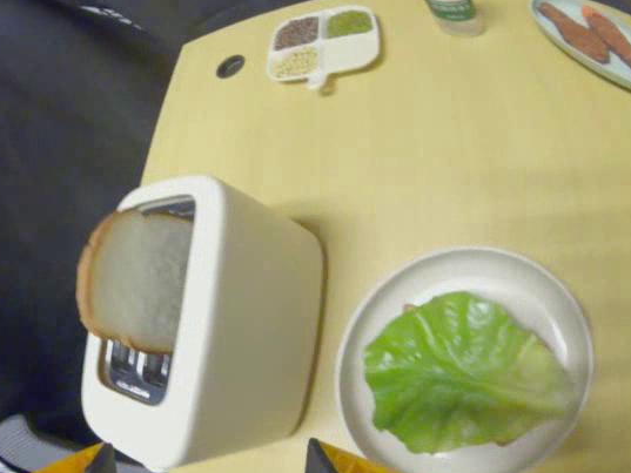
pixel (369, 76)/pixel (125, 161) closer to camera: pixel (369, 76)
pixel (327, 137) ↔ pixel (37, 257) distance (inches): 22.0
3D dist pixel (53, 277) to pixel (369, 76) (inches): 25.9
depth to pixel (131, 259) (inches): 8.4
